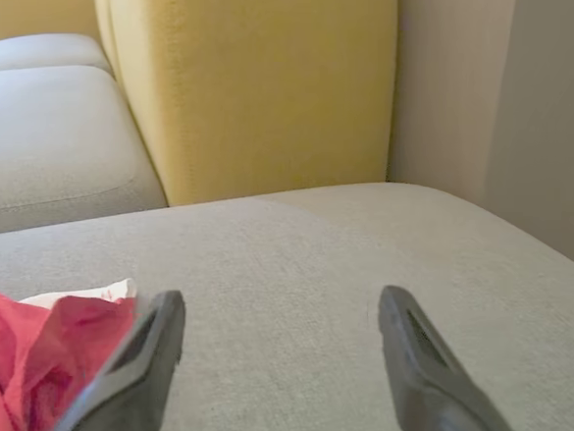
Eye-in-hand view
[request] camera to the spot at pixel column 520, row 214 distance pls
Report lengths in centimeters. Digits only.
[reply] 60.5
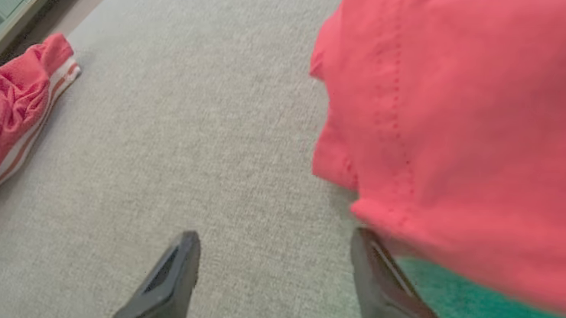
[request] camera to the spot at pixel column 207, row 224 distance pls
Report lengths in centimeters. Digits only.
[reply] 15.2
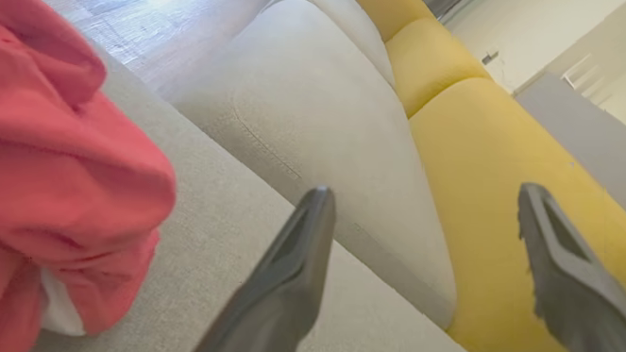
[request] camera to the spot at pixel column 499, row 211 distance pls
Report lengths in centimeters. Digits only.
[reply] 96.2
